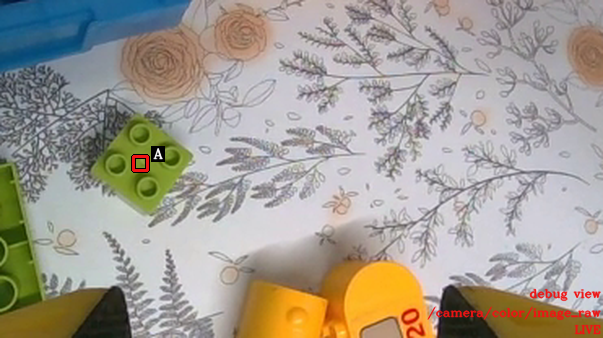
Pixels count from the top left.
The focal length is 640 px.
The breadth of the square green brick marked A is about 1.3 inches.
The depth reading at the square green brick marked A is 10.5 inches.
